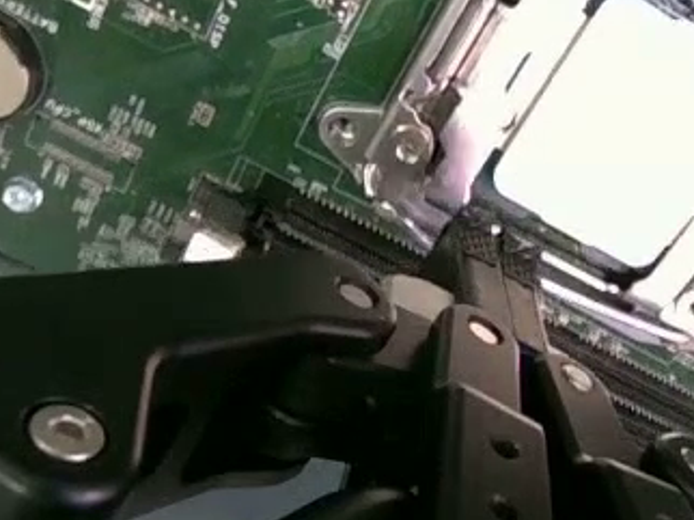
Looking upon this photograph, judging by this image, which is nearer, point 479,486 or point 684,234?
point 479,486

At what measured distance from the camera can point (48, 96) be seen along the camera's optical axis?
0.576ft

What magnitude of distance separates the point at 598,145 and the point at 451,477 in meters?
0.096

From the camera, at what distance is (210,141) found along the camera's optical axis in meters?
0.176

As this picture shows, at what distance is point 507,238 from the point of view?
158mm

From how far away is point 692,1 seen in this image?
0.491ft

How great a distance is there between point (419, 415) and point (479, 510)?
0.023 metres

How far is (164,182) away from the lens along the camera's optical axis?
0.181 m

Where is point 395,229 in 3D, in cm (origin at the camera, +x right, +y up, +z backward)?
(1.0, 0.6, -18.0)

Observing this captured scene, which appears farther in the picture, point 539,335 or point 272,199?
point 272,199

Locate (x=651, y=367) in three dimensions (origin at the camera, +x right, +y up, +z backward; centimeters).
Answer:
(7.0, -2.5, -19.0)

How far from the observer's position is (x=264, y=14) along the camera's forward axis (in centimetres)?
16.4

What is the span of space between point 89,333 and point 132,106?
98 mm

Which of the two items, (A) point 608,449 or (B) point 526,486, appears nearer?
(B) point 526,486

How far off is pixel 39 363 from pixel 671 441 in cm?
8.3

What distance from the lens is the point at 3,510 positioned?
68 mm

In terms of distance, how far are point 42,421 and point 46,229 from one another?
0.406 feet

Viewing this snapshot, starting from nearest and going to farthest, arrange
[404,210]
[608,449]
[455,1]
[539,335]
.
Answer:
1. [608,449]
2. [539,335]
3. [455,1]
4. [404,210]

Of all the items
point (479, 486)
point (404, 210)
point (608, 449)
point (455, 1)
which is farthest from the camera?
point (404, 210)

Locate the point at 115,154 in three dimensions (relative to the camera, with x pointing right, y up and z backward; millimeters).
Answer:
(-47, 21, -180)

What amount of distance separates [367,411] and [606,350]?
0.098m

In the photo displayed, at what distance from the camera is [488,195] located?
17.0 centimetres

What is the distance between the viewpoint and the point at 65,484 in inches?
2.70
